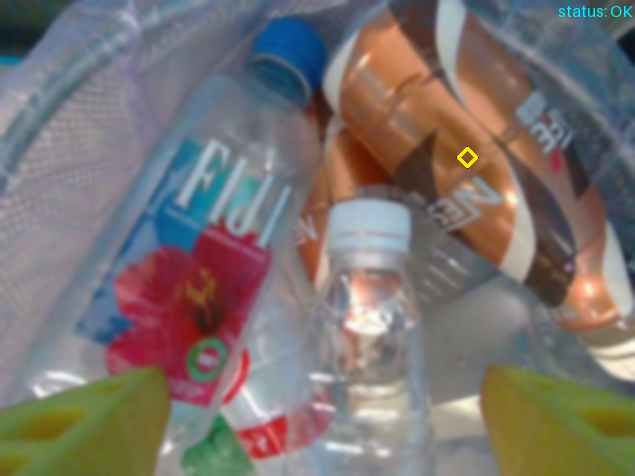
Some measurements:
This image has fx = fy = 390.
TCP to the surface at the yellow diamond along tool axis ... 59 mm
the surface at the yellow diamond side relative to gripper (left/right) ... right
